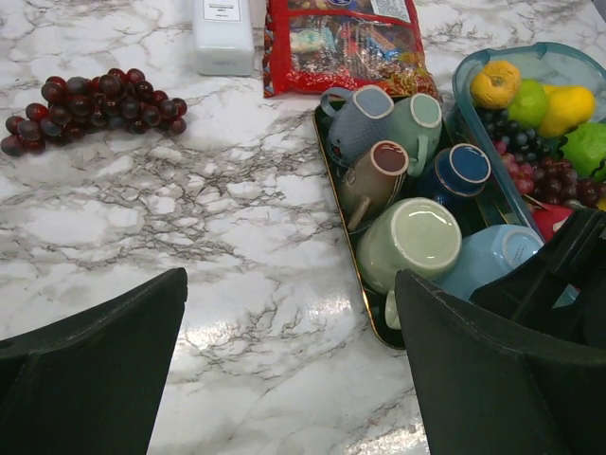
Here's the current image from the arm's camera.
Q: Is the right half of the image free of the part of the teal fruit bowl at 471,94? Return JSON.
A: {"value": "no"}
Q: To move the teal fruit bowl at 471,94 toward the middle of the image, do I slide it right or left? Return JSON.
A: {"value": "left"}
